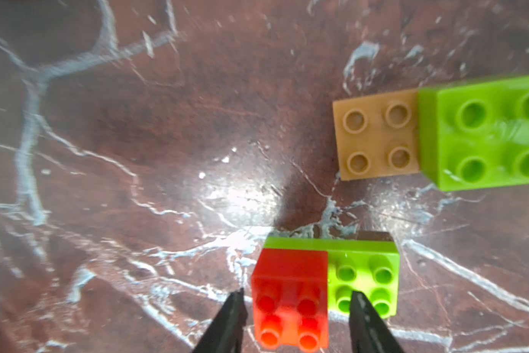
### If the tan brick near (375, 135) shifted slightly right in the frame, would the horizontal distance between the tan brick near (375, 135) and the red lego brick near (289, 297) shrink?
no

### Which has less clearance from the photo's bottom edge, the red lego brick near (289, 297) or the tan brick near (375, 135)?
the red lego brick

